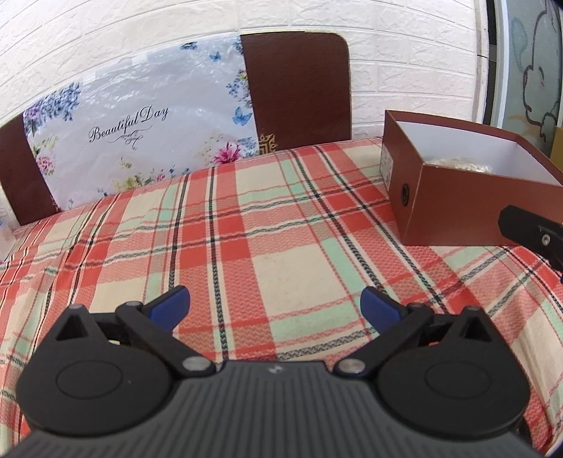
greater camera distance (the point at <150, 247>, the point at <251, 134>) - the point at <251, 134>
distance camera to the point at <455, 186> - 21 cm
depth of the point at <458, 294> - 21 cm
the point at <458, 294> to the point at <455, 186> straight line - 11 cm
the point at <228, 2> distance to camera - 34 cm
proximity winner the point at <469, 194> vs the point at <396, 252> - the point at <469, 194>
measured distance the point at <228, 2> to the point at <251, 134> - 27 cm
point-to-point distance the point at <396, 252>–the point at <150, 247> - 30 cm
